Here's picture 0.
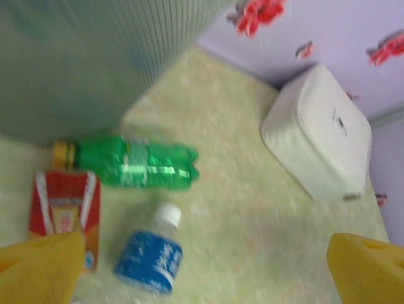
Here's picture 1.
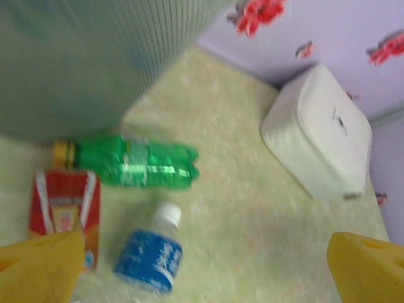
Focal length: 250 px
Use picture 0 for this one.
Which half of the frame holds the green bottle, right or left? Left.
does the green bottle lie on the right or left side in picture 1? Left.
